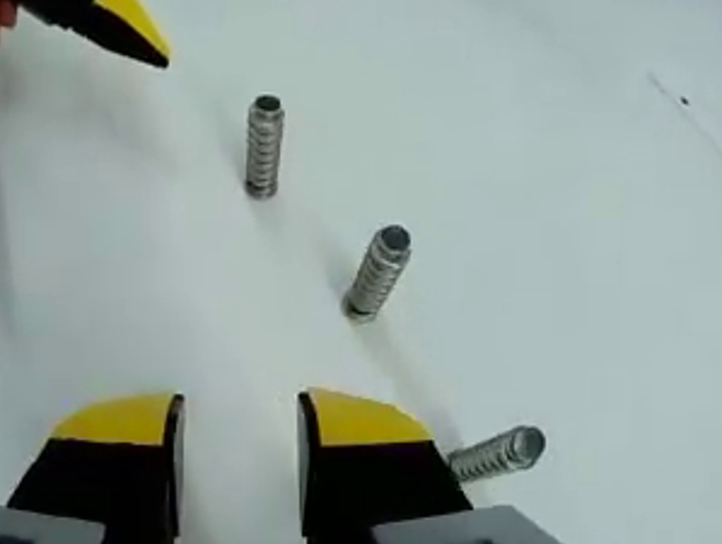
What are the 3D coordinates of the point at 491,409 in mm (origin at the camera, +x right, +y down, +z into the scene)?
(61, 62, 221)

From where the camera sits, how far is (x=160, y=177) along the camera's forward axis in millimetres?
244

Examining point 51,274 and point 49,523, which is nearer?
point 49,523

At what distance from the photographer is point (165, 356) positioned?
20.1 centimetres

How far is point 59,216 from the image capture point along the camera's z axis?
0.219 meters

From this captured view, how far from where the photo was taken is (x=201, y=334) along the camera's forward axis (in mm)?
210

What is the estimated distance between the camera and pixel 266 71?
301mm

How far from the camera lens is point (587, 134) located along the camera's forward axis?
1.100ft

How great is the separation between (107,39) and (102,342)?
0.464 feet

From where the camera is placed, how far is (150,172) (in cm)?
24.4

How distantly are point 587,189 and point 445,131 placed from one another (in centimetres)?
10.2

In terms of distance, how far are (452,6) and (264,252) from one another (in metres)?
0.289

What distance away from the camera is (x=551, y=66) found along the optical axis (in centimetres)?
37.2

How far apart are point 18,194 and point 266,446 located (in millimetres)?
178

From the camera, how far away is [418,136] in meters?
0.297

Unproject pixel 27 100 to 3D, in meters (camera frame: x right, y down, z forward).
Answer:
(-0.201, -0.101, 0.250)

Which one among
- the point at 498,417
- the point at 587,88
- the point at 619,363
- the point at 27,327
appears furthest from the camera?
the point at 587,88

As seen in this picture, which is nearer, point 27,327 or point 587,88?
point 27,327

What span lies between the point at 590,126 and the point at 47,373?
0.369 meters

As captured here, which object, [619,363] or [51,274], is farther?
[619,363]

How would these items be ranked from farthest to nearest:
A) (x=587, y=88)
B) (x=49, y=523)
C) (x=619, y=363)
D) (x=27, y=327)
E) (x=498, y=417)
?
(x=587, y=88) > (x=619, y=363) > (x=498, y=417) > (x=27, y=327) > (x=49, y=523)

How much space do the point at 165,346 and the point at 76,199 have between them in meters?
0.094

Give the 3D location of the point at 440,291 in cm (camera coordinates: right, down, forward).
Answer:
(3.9, 1.0, 24.6)
